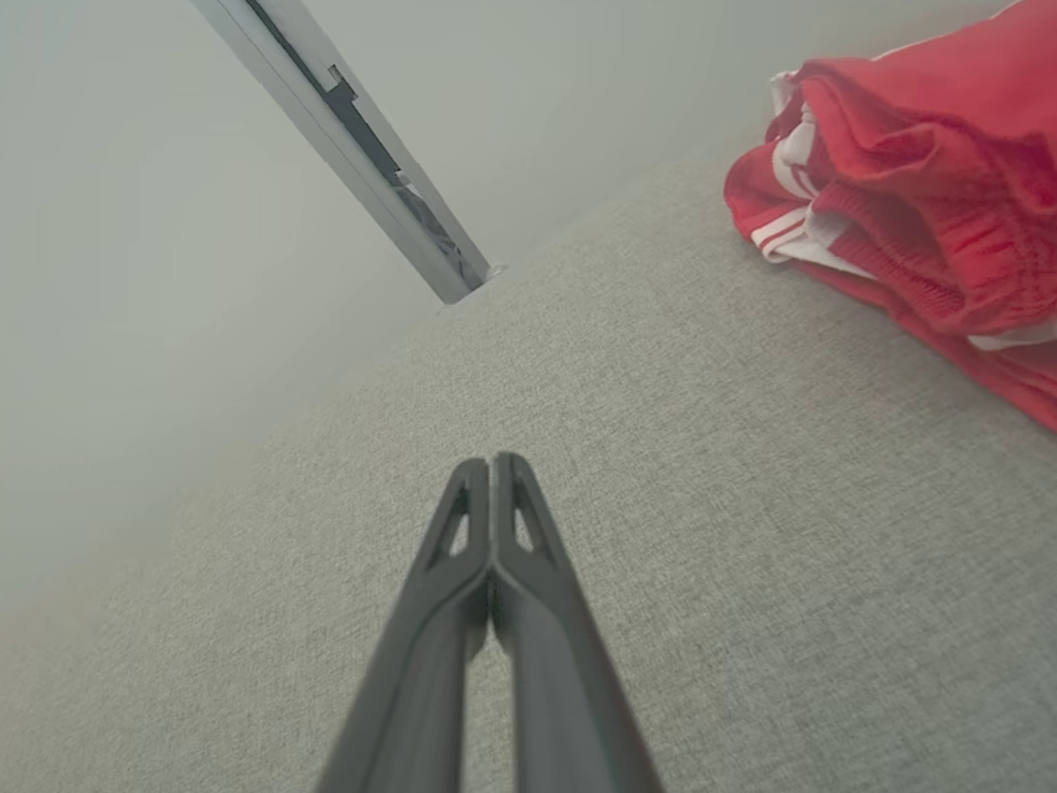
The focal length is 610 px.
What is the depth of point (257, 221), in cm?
63.3
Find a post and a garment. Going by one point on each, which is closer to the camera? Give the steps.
Post: pixel (323, 109), depth ≈ 58.4 cm
Garment: pixel (1031, 174), depth ≈ 13.8 cm
Depths: 13.8 < 58.4
Closer: garment
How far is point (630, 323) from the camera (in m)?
0.279
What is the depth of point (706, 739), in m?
0.149
